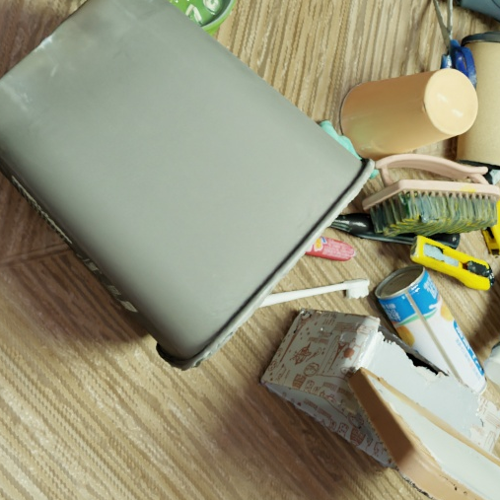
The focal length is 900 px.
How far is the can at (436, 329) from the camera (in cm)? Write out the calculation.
Opposite edges: (404, 267), (477, 393)
Real size: about 13.9 cm
Size in pixels = sqrt((477 - 404)^2 + (393 - 267)^2) = 146 px
Distance = focal length * real size / size in pixels = 900 * 13.9 / 146 = 85.7 cm
